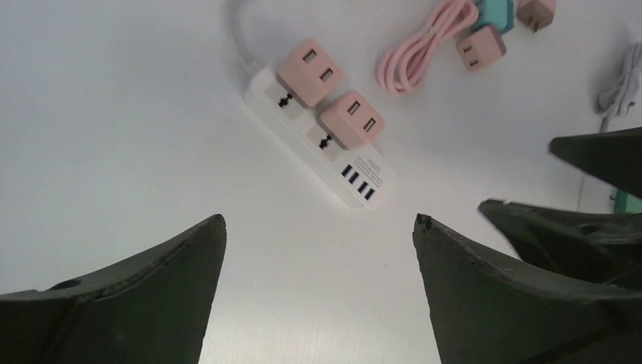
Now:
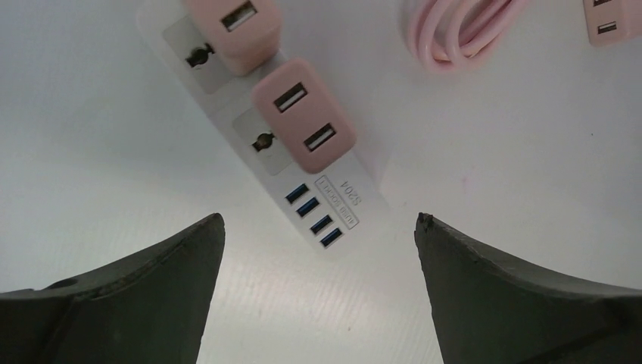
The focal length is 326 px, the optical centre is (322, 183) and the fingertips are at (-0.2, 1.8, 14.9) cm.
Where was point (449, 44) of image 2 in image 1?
[402, 79]
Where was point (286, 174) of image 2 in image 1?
[339, 159]
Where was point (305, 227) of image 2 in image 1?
[354, 189]
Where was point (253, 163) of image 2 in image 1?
[320, 156]
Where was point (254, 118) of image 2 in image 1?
[318, 130]
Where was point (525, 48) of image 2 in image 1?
[437, 78]
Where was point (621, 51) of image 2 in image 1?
[484, 74]
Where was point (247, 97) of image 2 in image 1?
[313, 119]
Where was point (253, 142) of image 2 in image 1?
[319, 144]
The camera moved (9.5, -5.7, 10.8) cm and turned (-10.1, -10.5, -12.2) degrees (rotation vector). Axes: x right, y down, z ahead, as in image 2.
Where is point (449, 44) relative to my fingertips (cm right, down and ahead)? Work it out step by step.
Match in image 1: (402, 79)
Lens distortion: small
Without the rotation = (402, 79) rotated by (10.1, 10.5, 12.2) degrees = (508, 31)
Disparity in x = 508 - 449 = 59 px
Pixels from centre = 508 - 322 = 186 px
Depth = (focal length * move right - pixels from centre * move ahead) / disparity = (326 * 9.5 - 186 * 10.8) / 59 = (3097 - 2008.8) / 59 = 1088.2 / 59 = 18.4 cm
Right of the camera = (x - centre x) * depth / focal length = (449 - 322) * 18.4 / 326 = 7.2 cm
Down from the camera = (y - centre y) * depth / focal length = (44 - 183) * 18.4 / 326 = -7.8 cm
Offset = (right, down, depth) - fingertips = (7.2, -7.8, 18.4) - (-0.2, 1.8, 14.9) = (7.4, -9.6, 3.5) cm
Is that point where the fingertips would close? no
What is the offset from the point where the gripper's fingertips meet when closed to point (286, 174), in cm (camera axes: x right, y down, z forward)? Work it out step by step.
Match in image 1: (339, 159)
Lens distortion: small
Without the rotation = (339, 159) rotated by (10.1, 10.5, 12.2) degrees = (413, 110)
Disparity in x = 413 - 286 = 127 px
Pixels from centre = 413 - 322 = 91 px
Depth = (focal length * move right - pixels from centre * move ahead) / disparity = (326 * 9.5 - 91 * 10.8) / 127 = (3097 - 982.8) / 127 = 2114.2 / 127 = 16.6 cm
Right of the camera = (x - centre x) * depth / focal length = (286 - 322) * 16.6 / 326 = -1.8 cm
Down from the camera = (y - centre y) * depth / focal length = (174 - 183) * 16.6 / 326 = -0.5 cm
Offset = (right, down, depth) - fingertips = (-1.8, -0.5, 16.6) - (-0.2, 1.8, 14.9) = (-1.6, -2.3, 1.7) cm
Is that point where the fingertips would close? no
